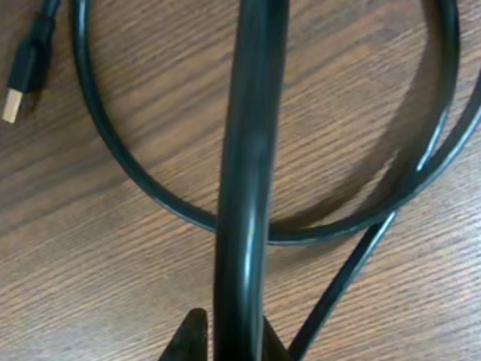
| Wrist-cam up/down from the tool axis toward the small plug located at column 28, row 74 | Up |
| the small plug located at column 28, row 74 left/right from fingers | Left 74 millimeters |
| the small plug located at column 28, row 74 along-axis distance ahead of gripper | 92 millimeters |
